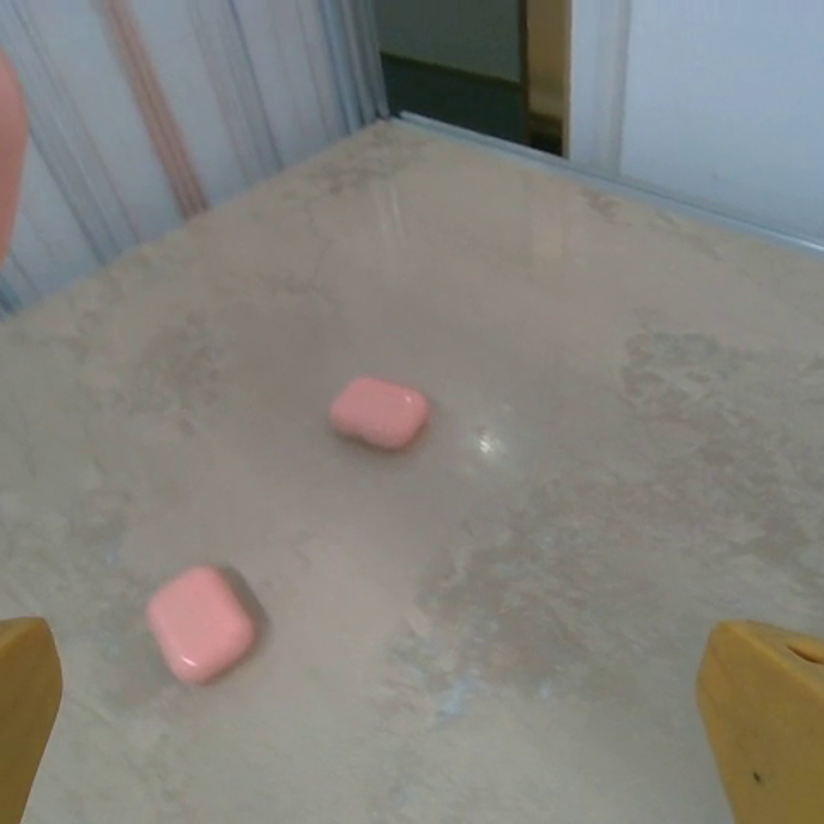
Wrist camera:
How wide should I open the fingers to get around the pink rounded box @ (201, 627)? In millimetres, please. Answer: 44
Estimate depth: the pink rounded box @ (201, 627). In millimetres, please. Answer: 337
